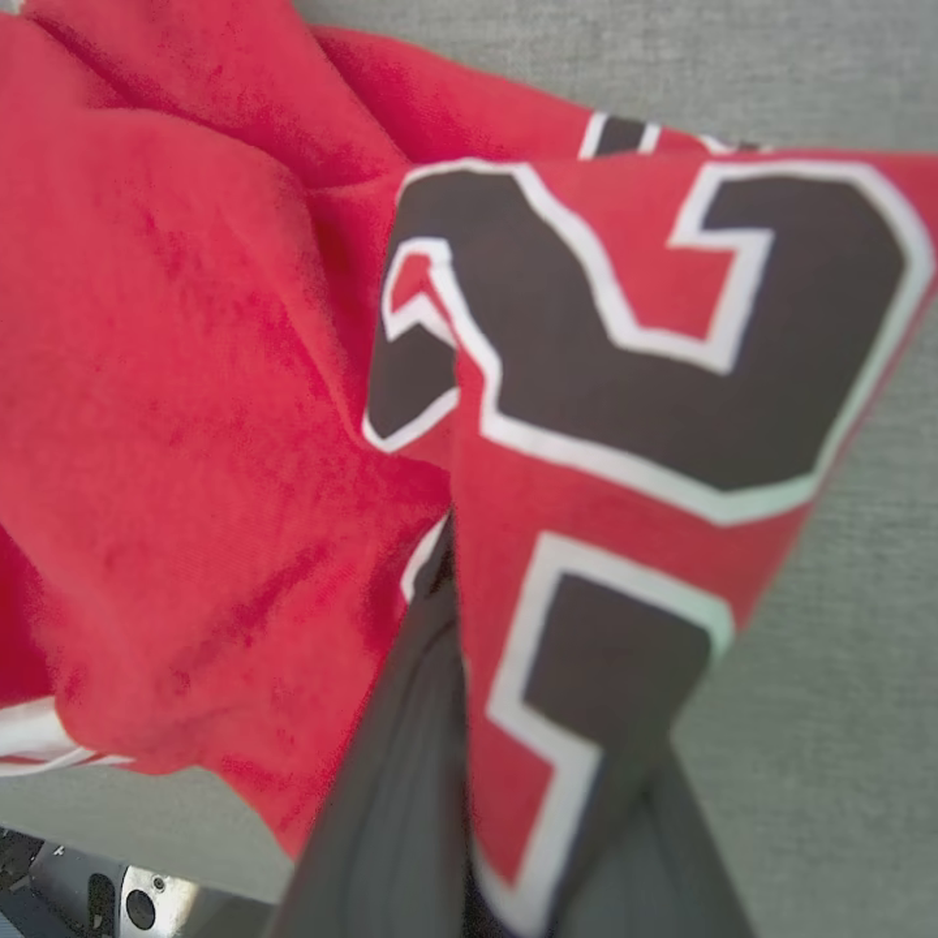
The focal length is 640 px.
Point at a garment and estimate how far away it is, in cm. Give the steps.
Location: (158, 314)
Opposite edges: (257, 810), (424, 53)
Apparent size = √((424 - 257)² + (810 - 53)²) = 775 px
Actual size ≈ 16.4 cm
Depth = focal length · actual size / apparent size = 640 · 16.4 / 775 = 13.5 cm
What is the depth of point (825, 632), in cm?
12.4
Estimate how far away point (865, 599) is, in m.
0.122
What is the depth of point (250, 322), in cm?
12.6
